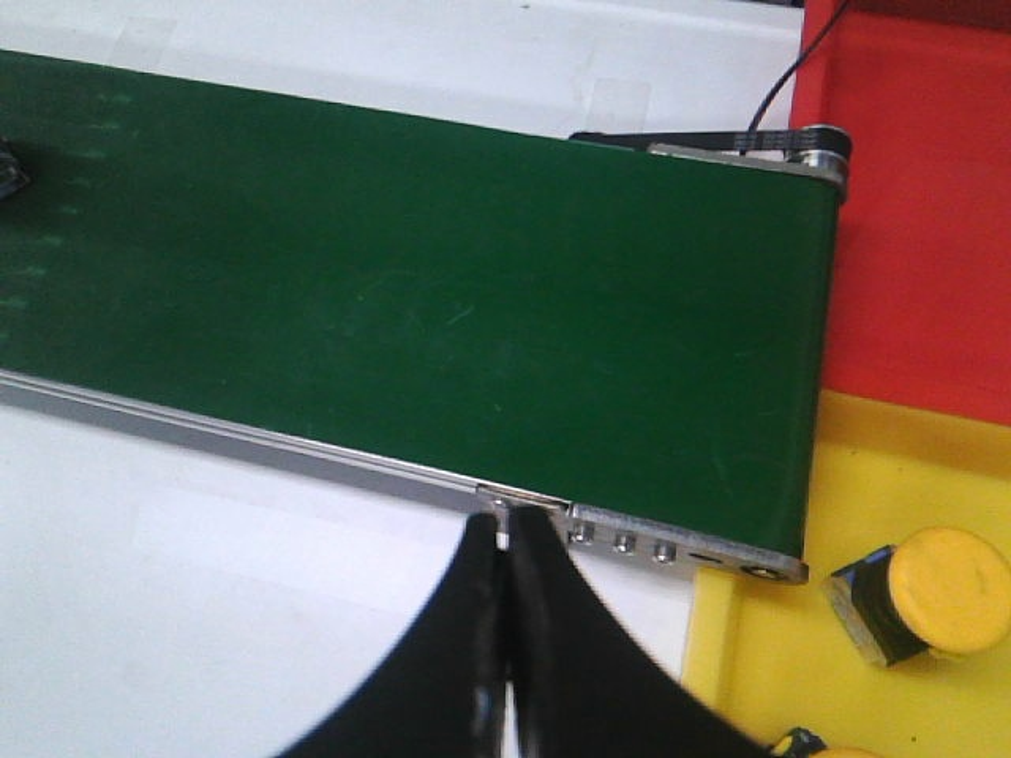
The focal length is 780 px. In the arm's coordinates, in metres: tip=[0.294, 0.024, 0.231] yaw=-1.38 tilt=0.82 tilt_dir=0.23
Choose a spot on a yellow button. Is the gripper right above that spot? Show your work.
Yellow button: at (932, 592)
Going straight down, the gripper lands at: (541, 665)
Offset right in the picture ≈ 0.121 m
Offset up in the picture ≈ 0.017 m
Picture right, in the arm's axes = (cos(yaw), sin(yaw)) = (cos(-1.38), sin(-1.38)) = (0.190, -0.982)
Picture up, in the arm's axes = (-sin(yaw), cos(yaw)) = (0.982, 0.190)
Move = offset right × picture right + offset up × picture up = 0.121 × (0.190, -0.982) + 0.017 × (0.982, 0.190) = (0.040, -0.116) m
Target = tip + move = (0.294, 0.024) + (0.040, -0.116) = (0.334, -0.092) m
Length of the move = √(0.040² + (-0.116)²) = 0.123 m
Lined up (within 0.02 m)? 0.123 ≥ 0.02, so no
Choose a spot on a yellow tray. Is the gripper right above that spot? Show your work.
Yellow tray: at (759, 665)
Going straight down, the gripper lands at: (541, 665)
Offset right in the picture ≈ 0.083 m
Offset up in the picture ≈ 0.003 m
Picture right, in the arm's axes = (cos(yaw), sin(yaw)) = (cos(-1.38), sin(-1.38)) = (0.190, -0.982)
Picture up, in the arm's axes = (-sin(yaw), cos(yaw)) = (0.982, 0.190)
Move = offset right × picture right + offset up × picture up = 0.083 × (0.190, -0.982) + 0.003 × (0.982, 0.190) = (0.019, -0.081) m
Target = tip + move = (0.294, 0.024) + (0.019, -0.081) = (0.313, -0.057) m
Length of the move = √(0.019² + (-0.081)²) = 0.083 m
Lined up (within 0.02 m)? 0.083 ≥ 0.02, so no
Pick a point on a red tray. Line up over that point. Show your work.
Red tray: at (932, 207)
Going straight down, the gripper lands at: (541, 665)
Offset right in the picture ≈ 0.196 m
Offset up in the picture ≈ 0.207 m
Picture right, in the arm's axes = (cos(yaw), sin(yaw)) = (cos(-1.38), sin(-1.38)) = (0.190, -0.982)
Picture up, in the arm's axes = (-sin(yaw), cos(yaw)) = (0.982, 0.190)
Move = offset right × picture right + offset up × picture up = 0.196 × (0.190, -0.982) + 0.207 × (0.982, 0.190) = (0.241, -0.153) m
Target = tip + move = (0.294, 0.024) + (0.241, -0.153) = (0.535, -0.129) m
Length of the move = √(0.241² + (-0.153)²) = 0.285 m
Already lined up (within 0.02 m)? 0.285 ≥ 0.02, so no
